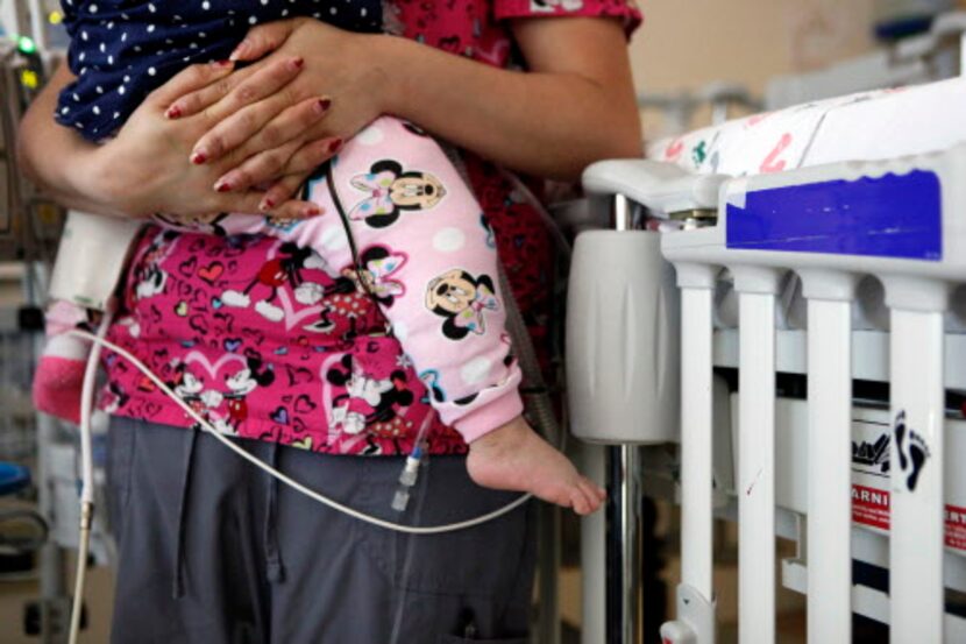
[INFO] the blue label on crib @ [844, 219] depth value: 1.25 metres
